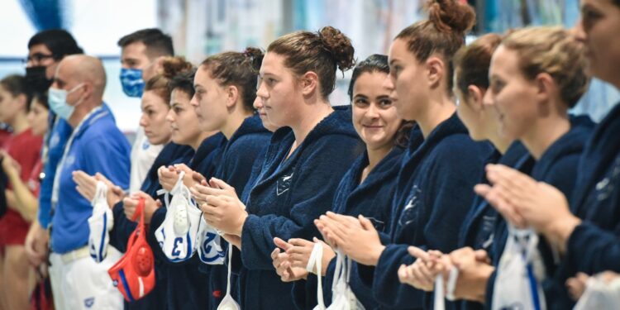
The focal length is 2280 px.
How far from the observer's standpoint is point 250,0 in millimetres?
17781

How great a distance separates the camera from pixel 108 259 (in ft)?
36.4

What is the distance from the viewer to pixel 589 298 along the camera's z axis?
4.45m

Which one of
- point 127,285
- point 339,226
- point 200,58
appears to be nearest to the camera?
point 339,226

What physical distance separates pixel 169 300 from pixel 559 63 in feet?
16.7

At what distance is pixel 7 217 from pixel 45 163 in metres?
1.29

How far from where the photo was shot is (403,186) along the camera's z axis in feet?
20.9

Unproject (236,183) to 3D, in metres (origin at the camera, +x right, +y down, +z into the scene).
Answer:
(-0.29, 0.11, 9.02)

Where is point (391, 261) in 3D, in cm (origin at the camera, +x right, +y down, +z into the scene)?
(22, 28, 607)

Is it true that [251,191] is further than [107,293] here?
No

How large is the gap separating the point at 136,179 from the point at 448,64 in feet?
17.6

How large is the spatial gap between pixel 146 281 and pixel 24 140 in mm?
5365

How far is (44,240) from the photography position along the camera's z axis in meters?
13.4

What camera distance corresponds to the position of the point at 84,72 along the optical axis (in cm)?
1250

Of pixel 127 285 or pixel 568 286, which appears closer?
pixel 568 286

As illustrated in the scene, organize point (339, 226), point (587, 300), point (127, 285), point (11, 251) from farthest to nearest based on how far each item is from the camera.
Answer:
point (11, 251) > point (127, 285) > point (339, 226) > point (587, 300)

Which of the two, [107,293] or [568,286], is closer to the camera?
[568,286]

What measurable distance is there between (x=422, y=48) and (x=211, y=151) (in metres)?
3.65

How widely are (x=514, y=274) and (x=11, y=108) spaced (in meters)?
11.0

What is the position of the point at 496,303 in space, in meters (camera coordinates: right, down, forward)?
(0.41, 0.33, 5.02)

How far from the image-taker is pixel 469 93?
5.68m

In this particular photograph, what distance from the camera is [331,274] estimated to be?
6.96 meters

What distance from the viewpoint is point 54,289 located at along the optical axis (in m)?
12.3
